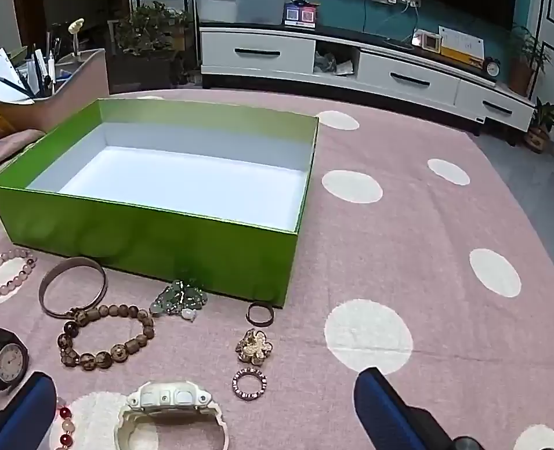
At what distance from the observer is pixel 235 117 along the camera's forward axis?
0.389m

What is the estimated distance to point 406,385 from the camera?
0.742 ft

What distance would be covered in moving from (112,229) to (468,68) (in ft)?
7.181

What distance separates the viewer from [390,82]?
1.797 m

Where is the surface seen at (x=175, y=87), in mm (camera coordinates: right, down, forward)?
(-534, -789, 1850)

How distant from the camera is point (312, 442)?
0.619ft

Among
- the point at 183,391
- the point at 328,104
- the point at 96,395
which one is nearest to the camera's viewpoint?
the point at 183,391

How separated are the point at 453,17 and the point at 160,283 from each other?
7.693 feet

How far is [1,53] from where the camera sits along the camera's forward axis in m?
0.451

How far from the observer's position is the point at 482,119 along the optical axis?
1851 millimetres

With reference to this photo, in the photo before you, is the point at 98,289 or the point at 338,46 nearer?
the point at 98,289

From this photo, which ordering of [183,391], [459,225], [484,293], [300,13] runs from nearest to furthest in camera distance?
1. [183,391]
2. [484,293]
3. [459,225]
4. [300,13]

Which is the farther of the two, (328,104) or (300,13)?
(300,13)

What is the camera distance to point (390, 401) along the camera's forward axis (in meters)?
0.089

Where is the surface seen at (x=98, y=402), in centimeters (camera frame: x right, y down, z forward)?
(-11.2, 11.3, 18.7)

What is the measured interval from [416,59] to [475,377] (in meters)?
1.886

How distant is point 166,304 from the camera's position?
25.0cm

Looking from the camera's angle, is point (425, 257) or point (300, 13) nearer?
point (425, 257)

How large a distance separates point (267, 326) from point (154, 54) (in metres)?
1.879

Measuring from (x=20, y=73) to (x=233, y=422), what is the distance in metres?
0.626

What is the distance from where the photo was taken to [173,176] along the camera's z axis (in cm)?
38.9

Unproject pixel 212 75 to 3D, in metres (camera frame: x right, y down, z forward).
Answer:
(-0.329, -0.848, 1.868)

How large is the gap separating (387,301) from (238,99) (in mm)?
452
